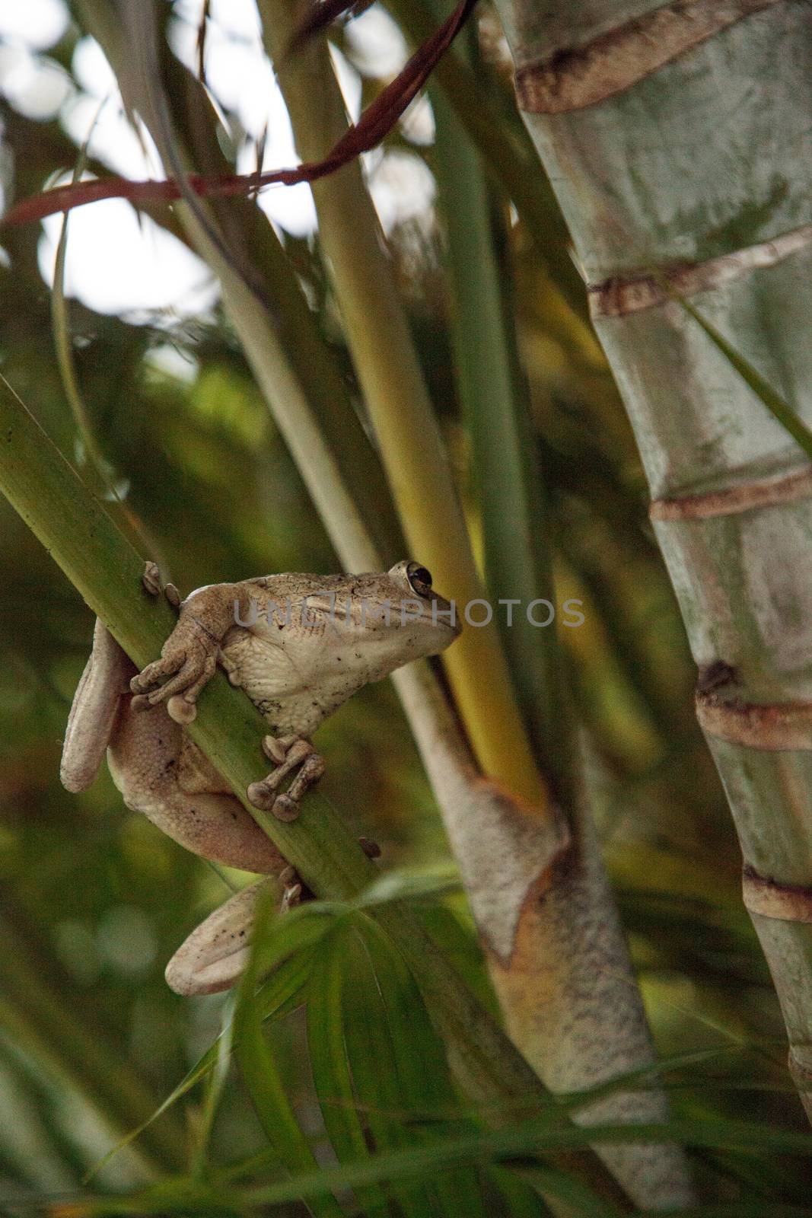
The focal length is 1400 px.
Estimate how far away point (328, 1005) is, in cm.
16.4
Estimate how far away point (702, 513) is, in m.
0.155
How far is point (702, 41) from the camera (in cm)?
14.8
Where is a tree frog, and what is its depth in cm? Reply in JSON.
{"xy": [284, 686], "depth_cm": 20.8}
